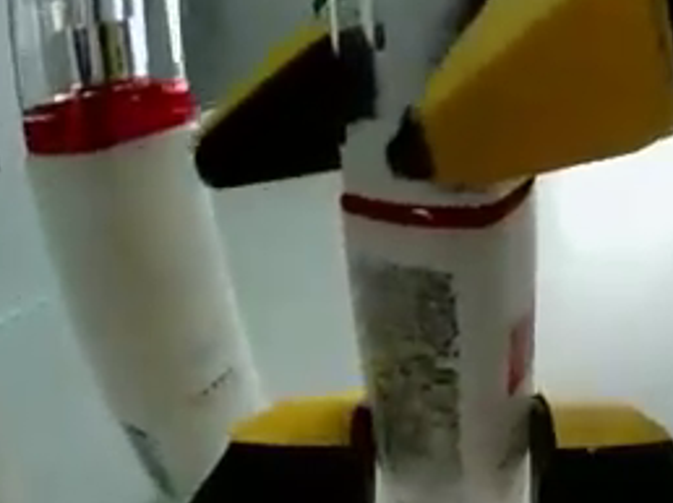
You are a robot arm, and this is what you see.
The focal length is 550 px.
(1) What's the range from the camera to the bottle at pixel 444,355? I need it in millimeters. Just the number.
Solution: 85
(2) Judging from the image, how far is the point at 43,82 from the point at 196,465? I need it in millimeters. Just the number.
Solution: 106
(3) For the point at 350,11 and the point at 332,293, which is farther from the camera?
Solution: point at 332,293
(4) Verify: the point at 131,290 has smaller depth from the camera than the point at 19,175.
Solution: Yep
(5) Measure how much further back the point at 196,465 is relative to the point at 43,82. I need it in millimeters. Just the number.
Solution: 31
(6) What's the distance to the point at 35,79 from the camera position? I need it in millimeters. Just the number.
Solution: 114
